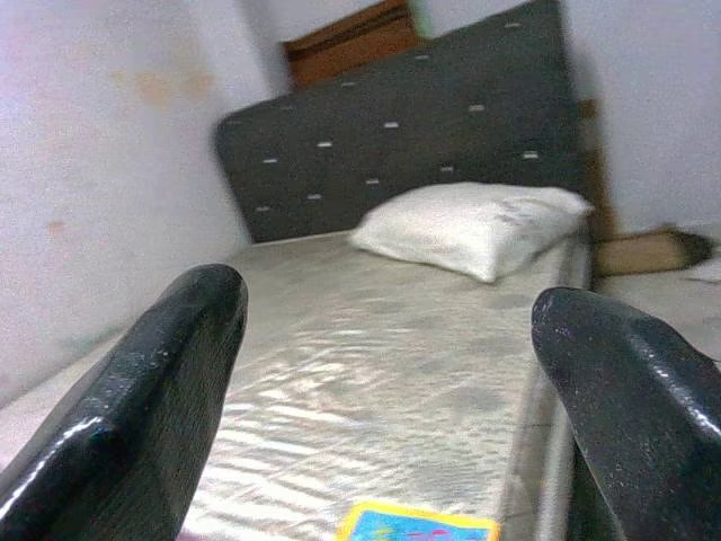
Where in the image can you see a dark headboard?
[428, 124]

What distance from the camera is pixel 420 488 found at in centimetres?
55.2

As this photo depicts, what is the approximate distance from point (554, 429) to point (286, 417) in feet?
1.35

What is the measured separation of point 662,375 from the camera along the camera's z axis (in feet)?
0.21

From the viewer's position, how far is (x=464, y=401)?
0.67 meters

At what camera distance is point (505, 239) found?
95.9cm

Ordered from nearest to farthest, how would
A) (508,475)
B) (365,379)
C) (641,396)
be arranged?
(641,396) → (508,475) → (365,379)

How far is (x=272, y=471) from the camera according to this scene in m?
0.64

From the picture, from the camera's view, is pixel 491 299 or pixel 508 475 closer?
pixel 508 475

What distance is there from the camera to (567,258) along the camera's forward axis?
100.7 centimetres

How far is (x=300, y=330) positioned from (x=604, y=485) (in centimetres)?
95.1

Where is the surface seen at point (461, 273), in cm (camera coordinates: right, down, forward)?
(22.2, 0.7, 104.7)

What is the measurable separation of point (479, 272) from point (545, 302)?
892mm

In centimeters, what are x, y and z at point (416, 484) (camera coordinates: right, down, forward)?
(6.4, 26.3, 56.0)

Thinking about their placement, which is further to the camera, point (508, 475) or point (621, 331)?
point (508, 475)

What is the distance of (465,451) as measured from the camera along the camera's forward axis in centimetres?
58.7

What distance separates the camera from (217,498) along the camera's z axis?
62.1cm

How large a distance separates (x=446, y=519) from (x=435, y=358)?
306mm
